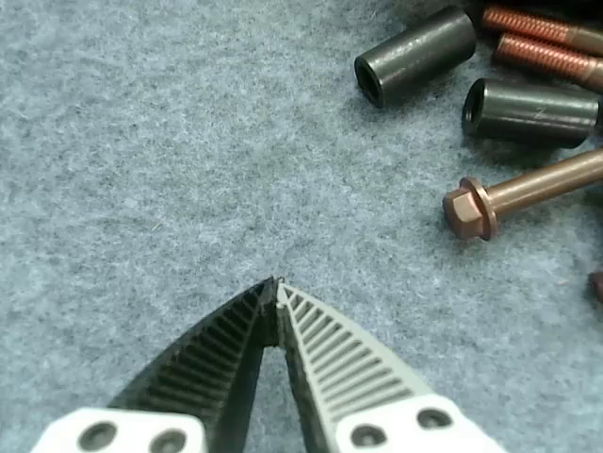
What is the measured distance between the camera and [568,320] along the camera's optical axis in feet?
0.443

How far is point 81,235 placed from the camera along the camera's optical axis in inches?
5.52

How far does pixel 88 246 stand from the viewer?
0.140 meters

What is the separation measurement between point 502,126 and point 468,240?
36mm

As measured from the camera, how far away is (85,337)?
0.449ft

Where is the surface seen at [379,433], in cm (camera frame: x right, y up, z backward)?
(1.3, -3.6, -7.4)

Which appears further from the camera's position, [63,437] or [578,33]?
[578,33]

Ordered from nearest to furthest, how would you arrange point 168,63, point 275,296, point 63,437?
point 63,437 < point 275,296 < point 168,63

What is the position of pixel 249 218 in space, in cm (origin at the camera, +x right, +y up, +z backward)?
(-1.7, 0.3, -14.0)

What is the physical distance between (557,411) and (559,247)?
0.168 ft

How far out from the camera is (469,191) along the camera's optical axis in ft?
0.415

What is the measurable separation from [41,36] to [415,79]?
12.8 cm

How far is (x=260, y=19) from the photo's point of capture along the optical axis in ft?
0.482

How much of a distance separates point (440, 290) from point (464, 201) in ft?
0.099

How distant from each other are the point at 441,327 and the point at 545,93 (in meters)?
0.077

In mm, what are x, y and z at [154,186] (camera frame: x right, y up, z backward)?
(-49, 14, -141)

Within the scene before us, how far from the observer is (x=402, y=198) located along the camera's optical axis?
0.140 metres

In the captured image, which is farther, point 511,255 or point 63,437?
point 511,255

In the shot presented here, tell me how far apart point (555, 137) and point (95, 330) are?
0.154 meters

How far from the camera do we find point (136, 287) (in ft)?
0.453

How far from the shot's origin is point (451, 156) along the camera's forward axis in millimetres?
141

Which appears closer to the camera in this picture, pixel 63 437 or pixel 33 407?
pixel 63 437

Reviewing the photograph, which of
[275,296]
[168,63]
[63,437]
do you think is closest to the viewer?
[63,437]
